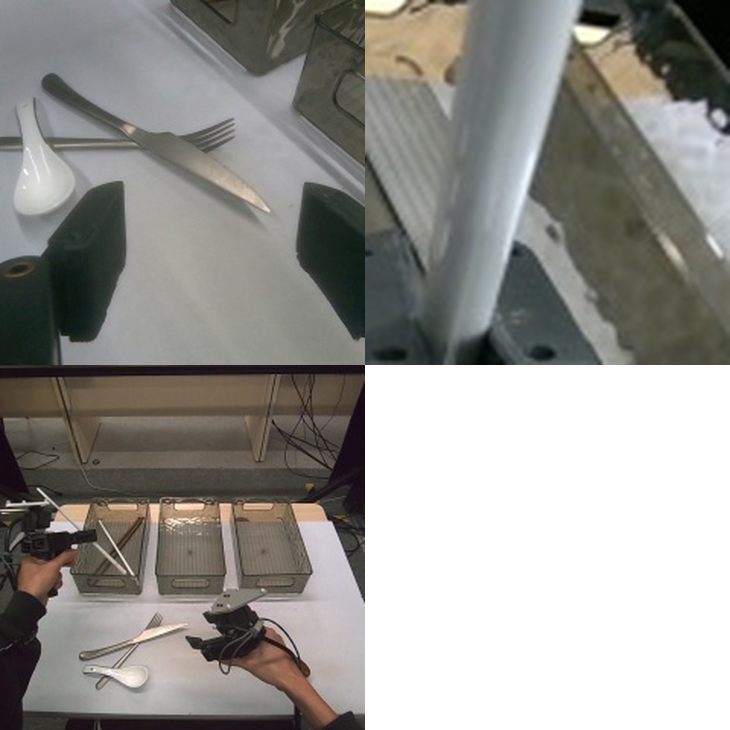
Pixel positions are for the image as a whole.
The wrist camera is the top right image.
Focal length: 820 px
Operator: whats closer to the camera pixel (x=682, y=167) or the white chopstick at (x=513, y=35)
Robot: the white chopstick at (x=513, y=35)
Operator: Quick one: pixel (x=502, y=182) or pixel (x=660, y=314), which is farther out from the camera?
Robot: pixel (x=660, y=314)
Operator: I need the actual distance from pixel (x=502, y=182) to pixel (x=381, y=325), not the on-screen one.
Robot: 2.4 cm
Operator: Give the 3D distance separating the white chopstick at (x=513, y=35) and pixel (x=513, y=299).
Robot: 3.8 cm
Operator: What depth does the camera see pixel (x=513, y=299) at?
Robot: 9.5 cm
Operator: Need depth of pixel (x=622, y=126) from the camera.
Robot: 44.4 cm
